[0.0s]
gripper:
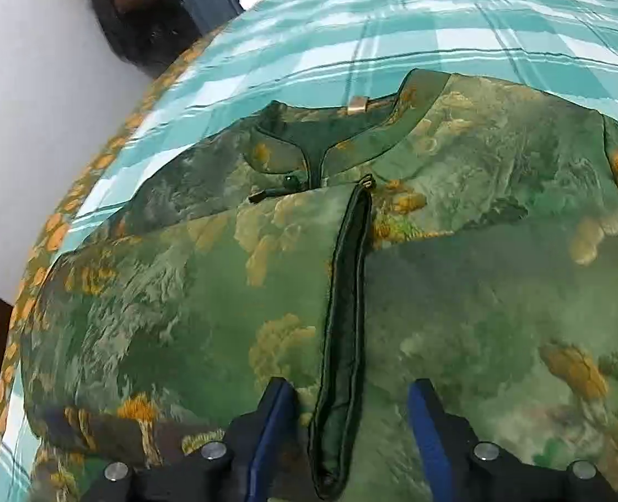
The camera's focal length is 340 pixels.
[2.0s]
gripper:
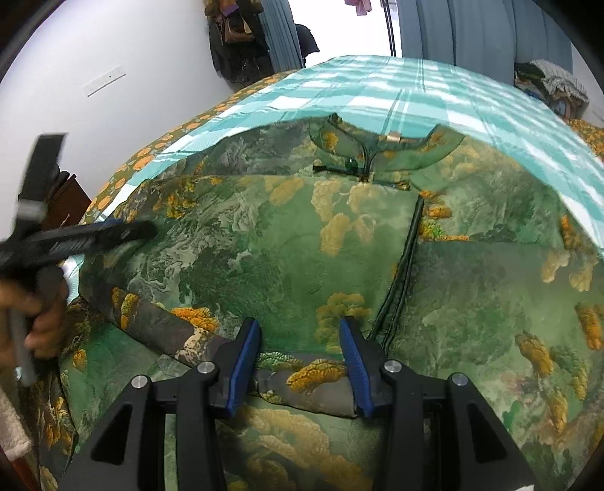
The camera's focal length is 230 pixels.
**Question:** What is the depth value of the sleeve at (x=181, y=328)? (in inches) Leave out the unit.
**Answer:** 4.6

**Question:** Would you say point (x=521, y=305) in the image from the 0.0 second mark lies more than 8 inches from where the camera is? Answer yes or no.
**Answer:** no

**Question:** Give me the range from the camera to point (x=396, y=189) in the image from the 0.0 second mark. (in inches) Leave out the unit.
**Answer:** 7.0

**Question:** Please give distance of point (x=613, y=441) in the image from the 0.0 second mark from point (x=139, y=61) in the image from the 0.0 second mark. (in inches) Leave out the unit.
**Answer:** 99.1

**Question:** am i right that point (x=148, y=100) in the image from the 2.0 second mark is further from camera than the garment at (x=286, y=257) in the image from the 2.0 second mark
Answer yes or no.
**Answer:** yes

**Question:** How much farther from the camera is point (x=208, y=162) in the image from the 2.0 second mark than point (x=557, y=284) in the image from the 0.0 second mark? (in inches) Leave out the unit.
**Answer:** 5.1

